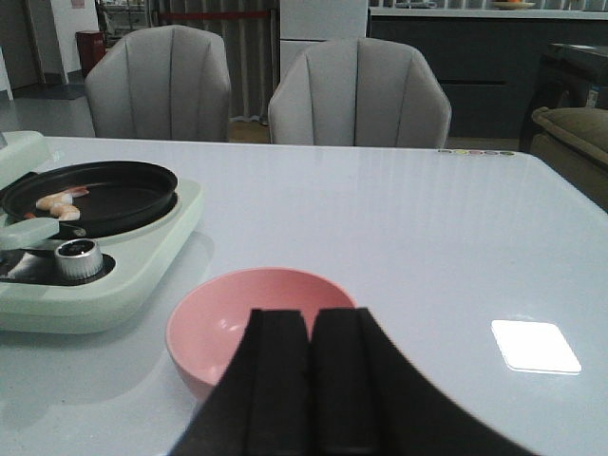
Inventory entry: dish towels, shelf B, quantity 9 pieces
Operator: Find the distance between point (326, 142) and the camera. Reply in plain English.
Robot: Roughly 1321mm.
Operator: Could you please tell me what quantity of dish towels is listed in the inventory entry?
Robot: The inventory entry lists 9 pieces.
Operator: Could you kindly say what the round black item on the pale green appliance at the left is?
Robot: A black pan
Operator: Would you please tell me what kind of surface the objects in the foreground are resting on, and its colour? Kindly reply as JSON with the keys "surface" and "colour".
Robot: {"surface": "table", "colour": "white"}
Operator: At what distance from the camera does the pink bowl at (217, 318) appear? Reply in plain English.
Robot: About 372mm.
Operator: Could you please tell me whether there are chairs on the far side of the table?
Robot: Yes, there are chairs on the far side of the table.
Operator: Compute the depth of the spot at (60, 201) in camera coordinates. Reply in plain English.
Robot: About 492mm from the camera.
